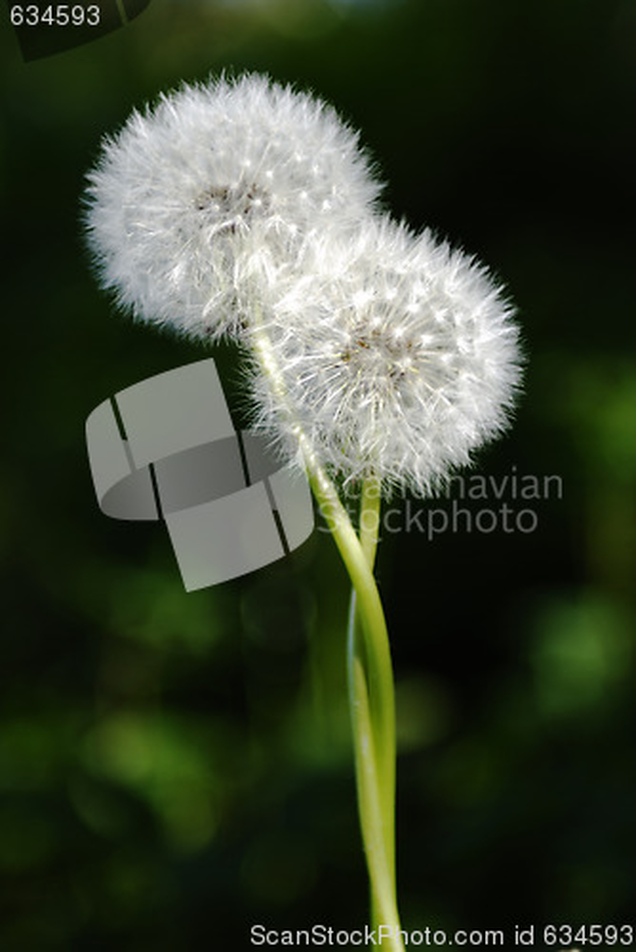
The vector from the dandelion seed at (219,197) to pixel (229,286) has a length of 0.015 meters.
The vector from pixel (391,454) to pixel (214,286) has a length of 0.037 meters.
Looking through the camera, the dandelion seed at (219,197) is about 0.238 meters away.
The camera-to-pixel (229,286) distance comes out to 0.235 meters.
